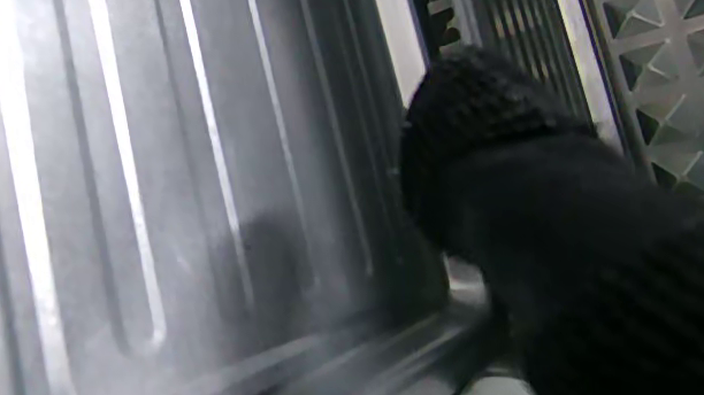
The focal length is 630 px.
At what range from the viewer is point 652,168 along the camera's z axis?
0.866 ft

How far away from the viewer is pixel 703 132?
25.4cm

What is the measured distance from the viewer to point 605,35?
0.876ft

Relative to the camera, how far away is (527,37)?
277 mm

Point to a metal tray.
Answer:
(125,95)

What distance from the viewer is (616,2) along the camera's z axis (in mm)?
264
